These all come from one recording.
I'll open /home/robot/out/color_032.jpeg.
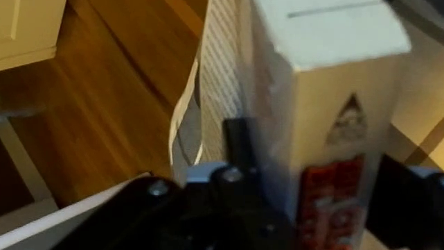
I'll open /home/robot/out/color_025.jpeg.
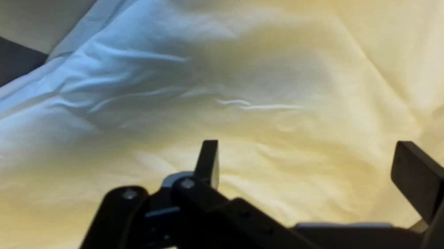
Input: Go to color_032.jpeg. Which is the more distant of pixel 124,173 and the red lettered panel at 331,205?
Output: That's pixel 124,173.
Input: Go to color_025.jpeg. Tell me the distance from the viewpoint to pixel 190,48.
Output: Depth: 0.21 m.
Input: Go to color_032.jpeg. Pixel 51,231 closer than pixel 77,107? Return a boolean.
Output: True
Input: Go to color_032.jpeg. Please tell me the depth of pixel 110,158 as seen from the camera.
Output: Around 2.31 m.
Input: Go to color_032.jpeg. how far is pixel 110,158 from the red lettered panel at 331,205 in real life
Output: Roughly 2.25 m in a straight line.
